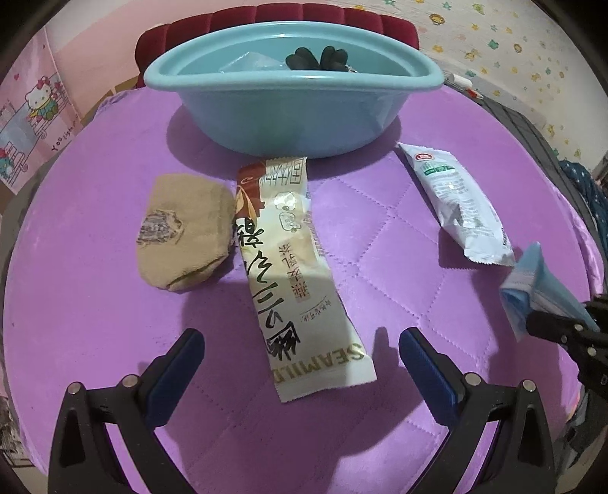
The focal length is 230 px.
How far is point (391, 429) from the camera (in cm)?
10.6
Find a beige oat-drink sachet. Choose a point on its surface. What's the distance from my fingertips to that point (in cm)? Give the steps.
Where the fingertips would meet: at (298, 323), depth ≈ 13.1 cm
Beige oat-drink sachet: at (292, 266), depth ≈ 12.9 cm
Ahead = object depth − fingertip depth = 12.9 − 13.1 = -0.2 cm
Right of the fingertips ≈ -0.3 cm
Down from the fingertips ≈ -3.3 cm
Distance = √(ahead² + right² + down²) = √((-0.2)² + (-0.3)² + (-3.3)²) = 3.3 cm
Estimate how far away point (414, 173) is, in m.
0.185
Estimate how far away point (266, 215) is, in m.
0.147
